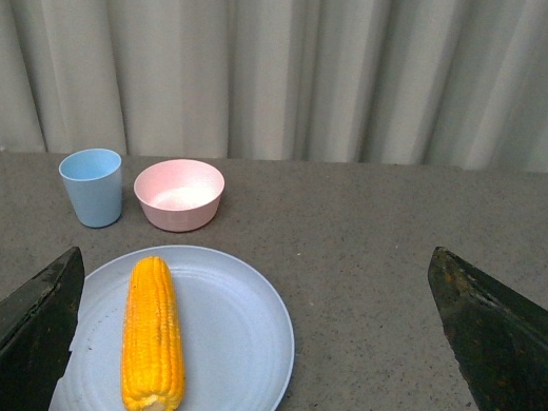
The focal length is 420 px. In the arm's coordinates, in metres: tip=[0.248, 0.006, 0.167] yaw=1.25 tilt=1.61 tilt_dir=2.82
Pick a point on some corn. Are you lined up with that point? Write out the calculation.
Corn: at (153, 368)
Spot straight below the gripper: below the picture
Error right in the picture ~ -0.062 m
Error up in the picture ~ 0.135 m
Picture right, in the arm's axes = (cos(yaw), sin(yaw)) = (cos(1.25), sin(1.25)) = (0.315, 0.949)
Picture up, in the arm's axes = (-sin(yaw), cos(yaw)) = (-0.949, 0.315)
Move = error right * picture right + error up * picture up = -0.062 * (0.315, 0.949) + 0.135 * (-0.949, 0.315) = (-0.148, -0.016) m
Target = tip + move = (0.248, 0.006) + (-0.148, -0.016) = (0.100, -0.010) m
Length of the move = sqrt((-0.148)**2 + (-0.016)**2) = 0.149 m
Lined up (within 0.02 m)? 0.149 >= 0.02, so no
